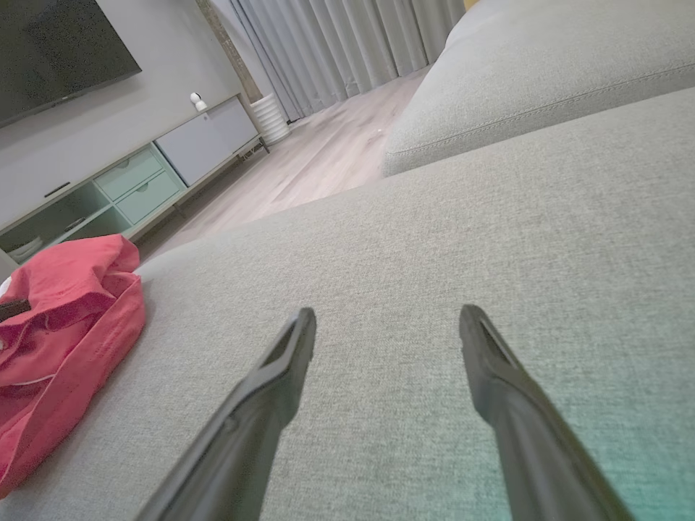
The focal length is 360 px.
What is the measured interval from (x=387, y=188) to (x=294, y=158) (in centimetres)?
232.8

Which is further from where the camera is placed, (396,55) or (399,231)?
(396,55)

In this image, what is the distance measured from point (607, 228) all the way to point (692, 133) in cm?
10.2

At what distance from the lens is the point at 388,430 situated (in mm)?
127

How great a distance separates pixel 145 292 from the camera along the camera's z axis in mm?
385

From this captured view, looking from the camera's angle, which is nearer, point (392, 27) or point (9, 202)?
point (9, 202)

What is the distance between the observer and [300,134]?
125.28 inches

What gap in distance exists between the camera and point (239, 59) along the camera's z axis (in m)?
3.22

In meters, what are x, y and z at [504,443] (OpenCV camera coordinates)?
(0.032, 0.037, 0.067)

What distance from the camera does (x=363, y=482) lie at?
118 millimetres

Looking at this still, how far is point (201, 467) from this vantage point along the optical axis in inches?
2.38

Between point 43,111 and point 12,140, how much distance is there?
0.728ft

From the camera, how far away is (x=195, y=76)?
311.7 cm

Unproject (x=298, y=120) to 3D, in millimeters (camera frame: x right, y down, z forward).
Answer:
(-507, -1480, 3972)

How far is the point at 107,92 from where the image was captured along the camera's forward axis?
247.1 centimetres

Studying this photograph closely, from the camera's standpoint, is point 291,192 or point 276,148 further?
point 276,148

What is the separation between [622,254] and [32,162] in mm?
2651

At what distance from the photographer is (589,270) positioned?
0.14m

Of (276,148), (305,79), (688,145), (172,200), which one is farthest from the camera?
(305,79)

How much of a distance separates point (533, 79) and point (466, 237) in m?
0.42

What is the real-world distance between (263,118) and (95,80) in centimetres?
122.6

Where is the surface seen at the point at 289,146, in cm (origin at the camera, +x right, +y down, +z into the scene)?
(-44.7, -89.7, 295.6)

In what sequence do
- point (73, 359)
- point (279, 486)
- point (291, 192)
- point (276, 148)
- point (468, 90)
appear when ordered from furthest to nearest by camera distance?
1. point (276, 148)
2. point (291, 192)
3. point (468, 90)
4. point (73, 359)
5. point (279, 486)
